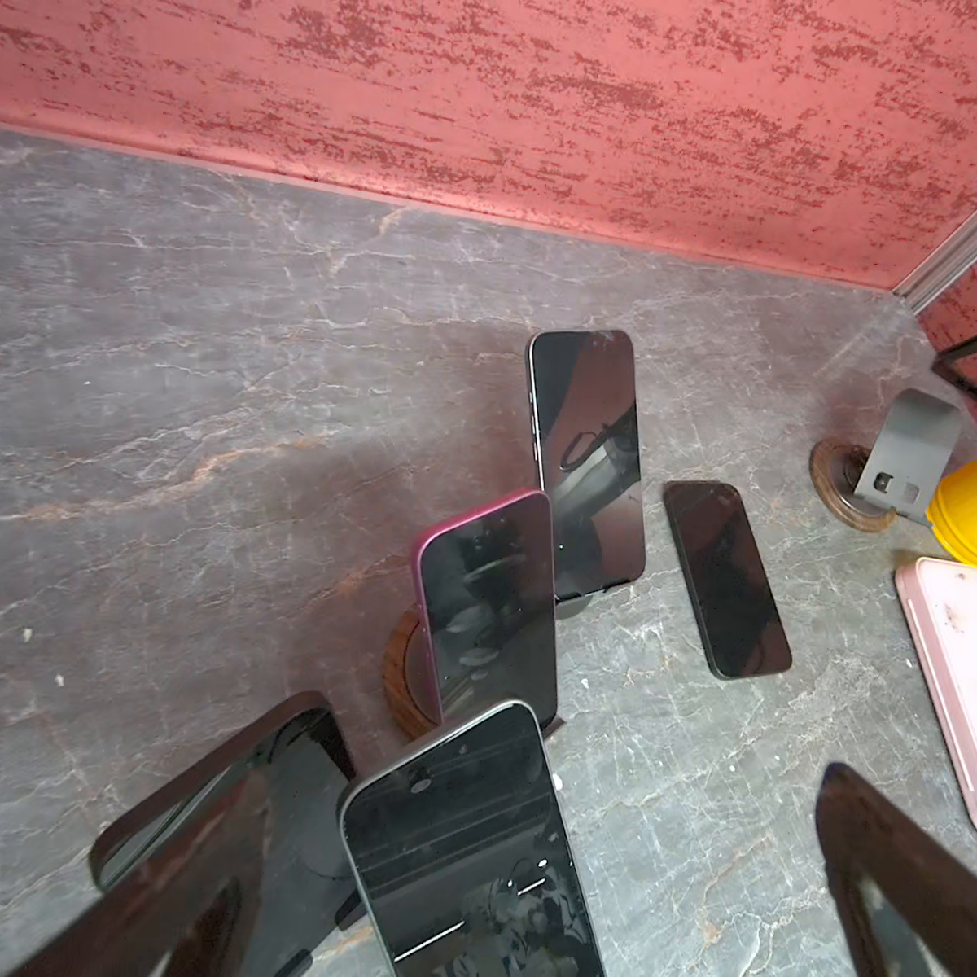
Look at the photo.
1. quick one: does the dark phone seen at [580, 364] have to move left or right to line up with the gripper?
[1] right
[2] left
[2] left
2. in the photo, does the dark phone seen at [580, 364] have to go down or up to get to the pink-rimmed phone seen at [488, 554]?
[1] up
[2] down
[2] down
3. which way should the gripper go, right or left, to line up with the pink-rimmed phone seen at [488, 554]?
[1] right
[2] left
[2] left
